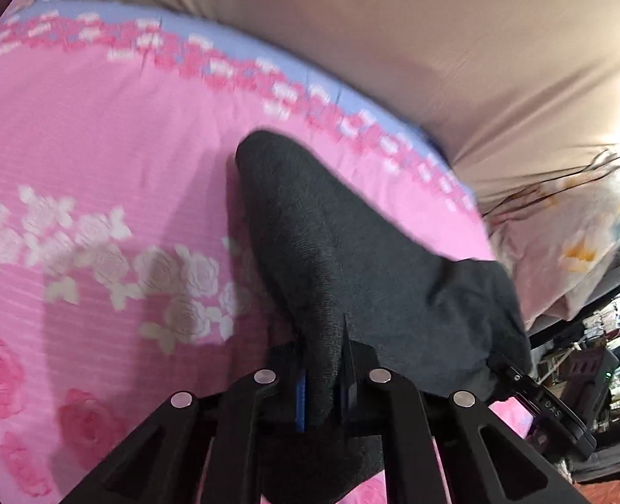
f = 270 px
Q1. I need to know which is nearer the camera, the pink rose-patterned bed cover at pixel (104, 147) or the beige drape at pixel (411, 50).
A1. the pink rose-patterned bed cover

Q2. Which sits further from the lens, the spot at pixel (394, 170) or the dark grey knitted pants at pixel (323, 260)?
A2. the spot at pixel (394, 170)

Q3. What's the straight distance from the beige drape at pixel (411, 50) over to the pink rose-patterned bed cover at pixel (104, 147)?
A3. 414 mm

